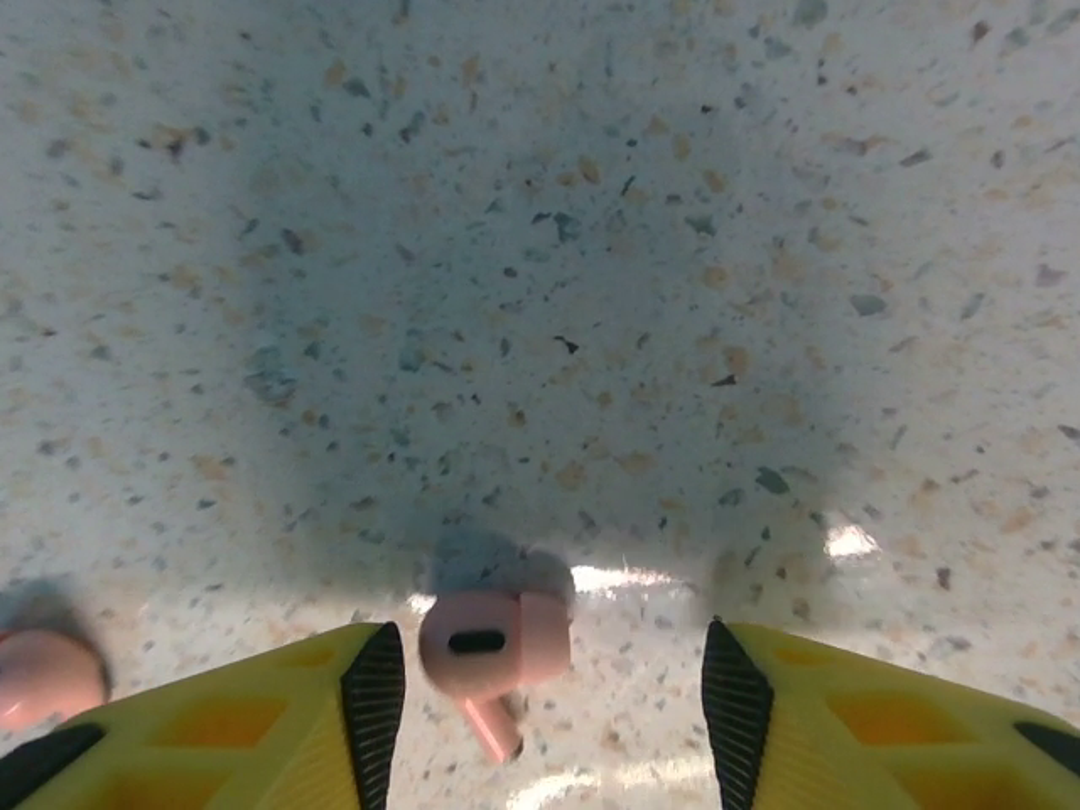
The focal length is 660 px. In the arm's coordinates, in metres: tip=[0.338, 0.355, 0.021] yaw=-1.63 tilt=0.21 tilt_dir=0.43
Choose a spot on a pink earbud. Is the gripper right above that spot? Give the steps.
Pink earbud: pixel (490, 642)
Going straight down, the gripper lands at: (552, 655)
Gap right in the image ≈ -0.008 m
Gap up in the image ≈ 0.004 m
Image right, in the arm's axes = (cos(yaw), sin(yaw)) = (cos(-1.63), sin(-1.63)) = (-0.059, -0.998)
Image up, in the arm's axes = (-sin(yaw), cos(yaw)) = (0.998, -0.059)
Move = gap right × image right + gap up × image up = -0.008 × (-0.059, -0.998) + 0.004 × (0.998, -0.059) = (0.004, 0.008) m
New position = tip + move = (0.338, 0.355) + (0.004, 0.008) = (0.342, 0.363) m
Distance to move = √(0.004² + 0.008²) = 0.009 m
Lined up (within 0.02 m)? 0.009 < 0.02, so yes
